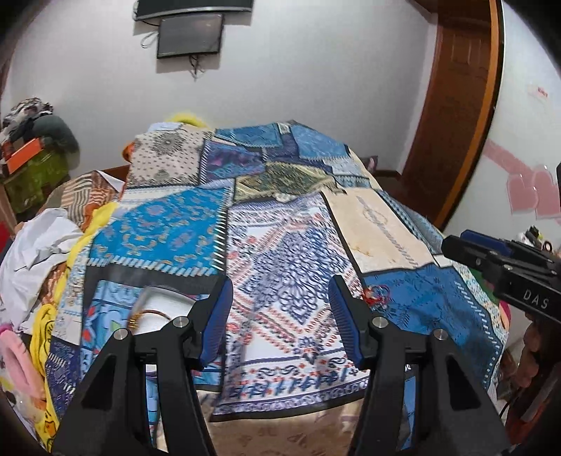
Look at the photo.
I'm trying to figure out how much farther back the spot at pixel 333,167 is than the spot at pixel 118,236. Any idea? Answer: 390 millimeters.
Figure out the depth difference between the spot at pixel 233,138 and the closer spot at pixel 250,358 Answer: 550 millimeters.
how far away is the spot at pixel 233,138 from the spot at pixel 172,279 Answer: 595 millimeters.
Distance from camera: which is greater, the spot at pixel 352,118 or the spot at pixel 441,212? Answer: The spot at pixel 352,118.
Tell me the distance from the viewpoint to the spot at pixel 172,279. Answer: 243 millimeters.
